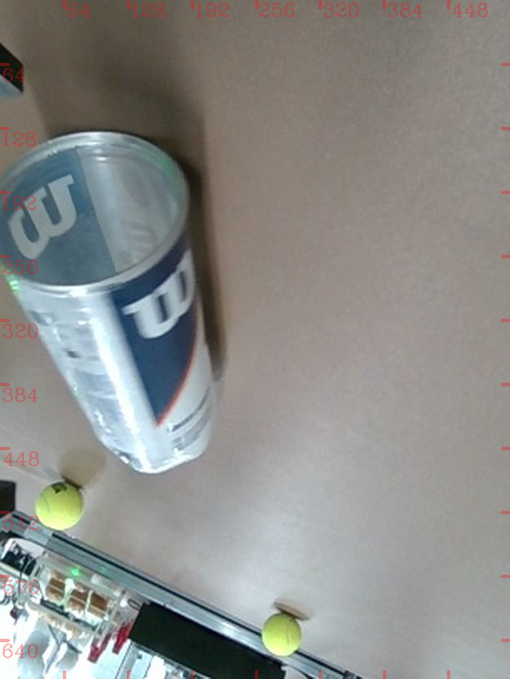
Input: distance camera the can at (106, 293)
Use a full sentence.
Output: The distance from the camera to the can at (106, 293) is 23.5 cm.
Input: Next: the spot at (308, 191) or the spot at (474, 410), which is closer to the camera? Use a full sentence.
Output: Measured from the camera, the closer of the spot at (308, 191) and the spot at (474, 410) is the spot at (308, 191).
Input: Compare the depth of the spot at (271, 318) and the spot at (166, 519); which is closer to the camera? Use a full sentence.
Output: When the spot at (271, 318) and the spot at (166, 519) are compared by distance to the camera, the closer is the spot at (271, 318).
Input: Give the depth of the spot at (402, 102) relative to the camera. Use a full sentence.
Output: The camera depth at the spot at (402, 102) is 19.3 cm.
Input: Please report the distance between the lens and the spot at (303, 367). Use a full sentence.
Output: From the look of it, the spot at (303, 367) is 35.6 cm from the camera.
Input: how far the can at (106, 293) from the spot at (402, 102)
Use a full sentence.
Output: The spot at (402, 102) lies at a distance from the can at (106, 293) of about 12.0 cm.
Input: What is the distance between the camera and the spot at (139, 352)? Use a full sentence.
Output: The spot at (139, 352) sits 27.2 cm from the camera.
